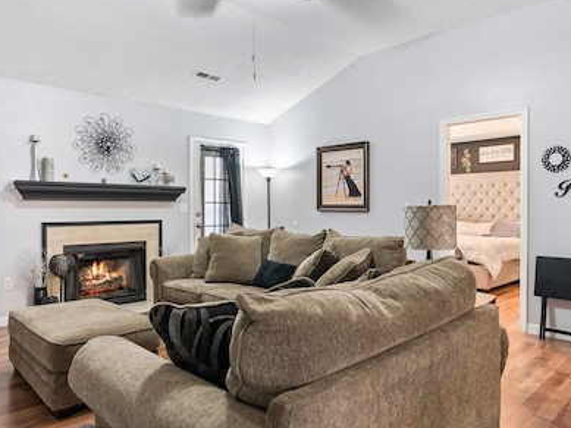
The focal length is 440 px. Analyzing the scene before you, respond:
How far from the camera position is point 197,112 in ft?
18.6

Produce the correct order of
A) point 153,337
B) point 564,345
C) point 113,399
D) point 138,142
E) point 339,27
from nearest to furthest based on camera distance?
point 113,399 → point 153,337 → point 564,345 → point 339,27 → point 138,142

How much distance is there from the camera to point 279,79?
17.3 feet

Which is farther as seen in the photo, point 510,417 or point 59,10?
point 59,10

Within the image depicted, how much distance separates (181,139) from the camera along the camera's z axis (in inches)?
218

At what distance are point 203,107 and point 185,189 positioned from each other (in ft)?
3.49

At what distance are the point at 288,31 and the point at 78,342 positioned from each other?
132 inches

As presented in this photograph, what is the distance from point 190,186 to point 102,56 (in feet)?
6.15

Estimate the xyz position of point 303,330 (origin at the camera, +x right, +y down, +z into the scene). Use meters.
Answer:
(0.04, 0.26, 0.96)

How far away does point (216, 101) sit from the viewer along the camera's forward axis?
5.50m

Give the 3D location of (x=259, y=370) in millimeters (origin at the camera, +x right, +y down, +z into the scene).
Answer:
(-54, 333, 937)

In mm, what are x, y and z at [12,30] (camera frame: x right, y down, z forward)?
(-2213, -1502, 3710)

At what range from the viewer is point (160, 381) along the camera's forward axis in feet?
3.78

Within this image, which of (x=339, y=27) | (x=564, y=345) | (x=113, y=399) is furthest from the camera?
(x=339, y=27)

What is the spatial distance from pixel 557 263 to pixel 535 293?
331 mm

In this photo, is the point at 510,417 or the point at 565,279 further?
the point at 565,279

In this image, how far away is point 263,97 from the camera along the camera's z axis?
18.4ft

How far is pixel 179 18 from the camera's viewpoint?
3914mm

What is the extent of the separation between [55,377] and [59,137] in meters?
2.93

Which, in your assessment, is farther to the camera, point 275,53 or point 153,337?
point 275,53

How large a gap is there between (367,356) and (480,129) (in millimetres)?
6836

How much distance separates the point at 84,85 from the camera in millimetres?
4611

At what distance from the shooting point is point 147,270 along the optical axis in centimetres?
516
